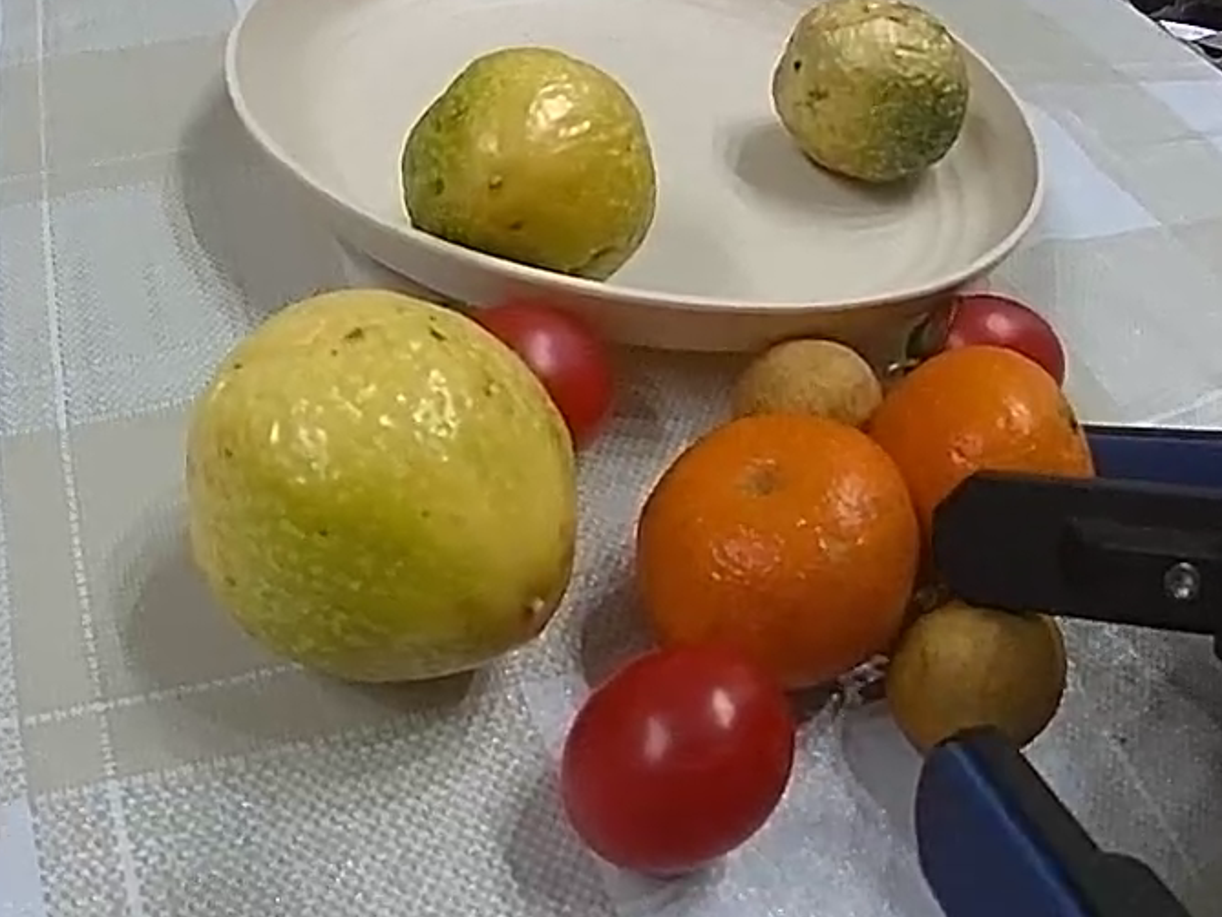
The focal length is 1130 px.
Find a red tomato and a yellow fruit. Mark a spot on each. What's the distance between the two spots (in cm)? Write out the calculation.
Red tomato: pixel (676, 760), depth ~ 12.6 cm
Yellow fruit: pixel (382, 488), depth ~ 13.0 cm
Gap across the image ~ 4.7 cm
Depth gap = 13.0 - 12.6 = 0.4 cm
Total distance = sqrt(gap across the image**2 + depth gap**2) = sqrt(4.7**2 + 0.4**2) = 4.7 cm
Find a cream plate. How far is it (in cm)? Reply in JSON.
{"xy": [768, 249], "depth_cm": 24.0}
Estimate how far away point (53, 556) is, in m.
0.176
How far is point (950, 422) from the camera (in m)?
0.159
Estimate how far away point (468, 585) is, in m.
0.132
